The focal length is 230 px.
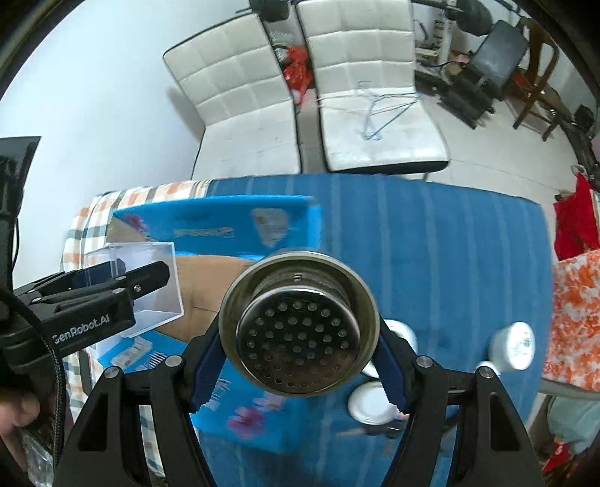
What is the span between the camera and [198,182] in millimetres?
381

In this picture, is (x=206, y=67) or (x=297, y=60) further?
(x=297, y=60)

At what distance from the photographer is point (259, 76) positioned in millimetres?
640

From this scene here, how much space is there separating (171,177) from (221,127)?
31.1 cm

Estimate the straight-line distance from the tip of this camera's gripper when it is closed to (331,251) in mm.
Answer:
179

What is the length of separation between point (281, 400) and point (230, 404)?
0.060 metres

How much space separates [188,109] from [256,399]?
1.187m

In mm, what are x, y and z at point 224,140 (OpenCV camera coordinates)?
(-281, -442, 783)

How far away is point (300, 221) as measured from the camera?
225mm

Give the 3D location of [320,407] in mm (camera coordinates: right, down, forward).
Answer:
(31, 203, 258)

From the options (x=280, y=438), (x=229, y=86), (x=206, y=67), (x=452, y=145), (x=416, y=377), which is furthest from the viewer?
(x=452, y=145)

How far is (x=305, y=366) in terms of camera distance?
0.082 meters

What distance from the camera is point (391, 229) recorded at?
28.6cm

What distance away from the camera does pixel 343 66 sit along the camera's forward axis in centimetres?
60.1

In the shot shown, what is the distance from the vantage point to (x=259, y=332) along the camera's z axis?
0.080 m

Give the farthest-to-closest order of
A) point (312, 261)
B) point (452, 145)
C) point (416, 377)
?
point (452, 145)
point (312, 261)
point (416, 377)

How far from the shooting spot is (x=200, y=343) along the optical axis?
83 mm

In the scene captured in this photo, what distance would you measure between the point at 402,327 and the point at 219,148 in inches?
33.02

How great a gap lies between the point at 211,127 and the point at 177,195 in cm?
62.8

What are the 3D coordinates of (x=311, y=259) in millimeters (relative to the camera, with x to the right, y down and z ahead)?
(6, 2, 92)

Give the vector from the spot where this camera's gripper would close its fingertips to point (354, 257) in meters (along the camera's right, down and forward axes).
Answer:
(0.072, -0.033, 0.161)

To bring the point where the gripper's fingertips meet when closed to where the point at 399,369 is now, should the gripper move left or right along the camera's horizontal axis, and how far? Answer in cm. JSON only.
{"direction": "right", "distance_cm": 3.6}

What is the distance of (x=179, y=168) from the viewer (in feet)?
2.995

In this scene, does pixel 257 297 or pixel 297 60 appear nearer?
pixel 257 297

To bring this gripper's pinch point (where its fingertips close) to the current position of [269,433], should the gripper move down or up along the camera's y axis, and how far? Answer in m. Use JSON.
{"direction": "down", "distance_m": 0.143}
